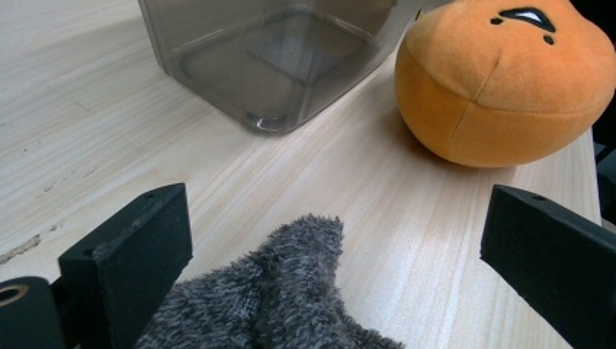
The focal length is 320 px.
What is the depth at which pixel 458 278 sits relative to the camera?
170 mm

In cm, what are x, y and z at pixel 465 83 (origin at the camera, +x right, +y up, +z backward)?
(8.2, 4.7, -16.3)

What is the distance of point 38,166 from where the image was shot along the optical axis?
0.560ft

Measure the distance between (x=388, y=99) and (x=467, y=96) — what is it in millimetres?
106

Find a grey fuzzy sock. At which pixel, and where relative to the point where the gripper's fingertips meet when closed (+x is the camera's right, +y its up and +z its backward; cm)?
(281,306), offset (-1.9, -3.8, 0.4)

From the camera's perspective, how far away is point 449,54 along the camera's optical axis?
16.7cm

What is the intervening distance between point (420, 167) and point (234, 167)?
0.415 feet

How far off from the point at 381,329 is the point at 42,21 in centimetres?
33.7

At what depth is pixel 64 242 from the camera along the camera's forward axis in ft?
0.48

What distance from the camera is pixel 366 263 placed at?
0.17 meters

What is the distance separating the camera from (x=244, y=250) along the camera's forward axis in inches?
6.31

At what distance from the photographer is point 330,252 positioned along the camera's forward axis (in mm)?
140

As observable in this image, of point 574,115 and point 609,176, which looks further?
point 609,176

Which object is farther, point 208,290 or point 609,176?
point 609,176

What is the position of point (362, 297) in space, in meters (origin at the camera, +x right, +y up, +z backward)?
(0.027, -0.060, -0.155)

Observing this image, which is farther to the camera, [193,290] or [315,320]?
[193,290]

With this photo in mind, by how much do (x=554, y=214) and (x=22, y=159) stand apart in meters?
0.23

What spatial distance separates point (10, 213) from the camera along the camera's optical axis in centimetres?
15.2
